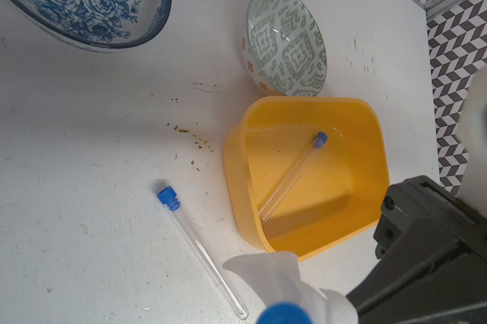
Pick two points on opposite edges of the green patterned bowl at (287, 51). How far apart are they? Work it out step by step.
Physical size ≈ 10.0 cm
Edge pixels: (247, 39), (323, 42)
Apparent size = √((323 - 247)² + (42 - 39)²) = 76 px
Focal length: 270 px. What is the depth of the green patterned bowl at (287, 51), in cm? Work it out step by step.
Distance = focal length × physical size / apparent size = 270 × 10.0 / 76 = 35.5 cm
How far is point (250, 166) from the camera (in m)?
0.34
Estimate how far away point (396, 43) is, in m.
0.61
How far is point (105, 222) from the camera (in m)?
0.24
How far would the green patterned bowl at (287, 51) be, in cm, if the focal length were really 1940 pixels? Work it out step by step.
Distance = focal length × physical size / apparent size = 1940 × 10.0 / 76 = 255.3 cm
